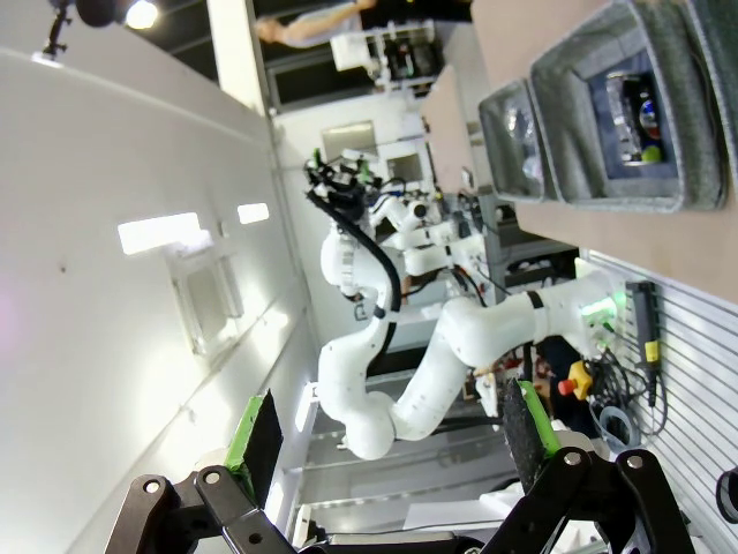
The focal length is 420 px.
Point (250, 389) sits 338 centimeters from the camera.
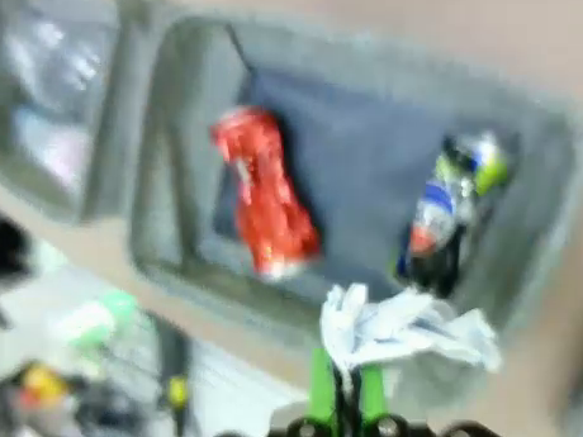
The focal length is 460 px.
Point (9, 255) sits 176 centimeters from the camera.
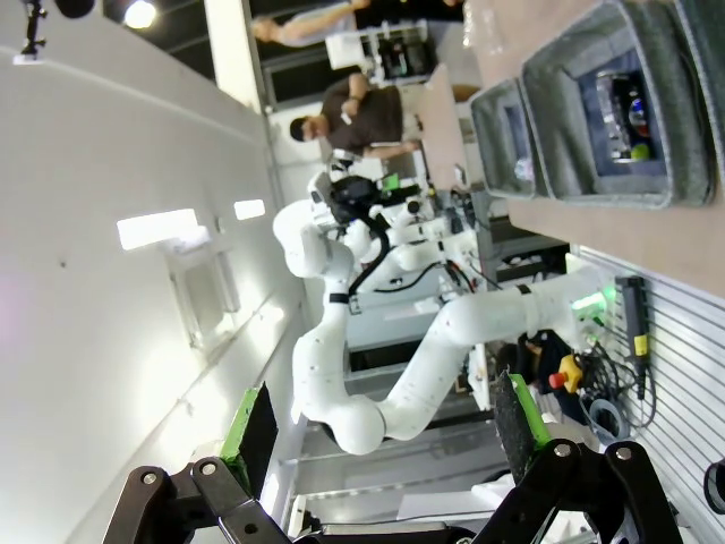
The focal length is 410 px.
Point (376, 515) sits 292 centimeters from the camera.
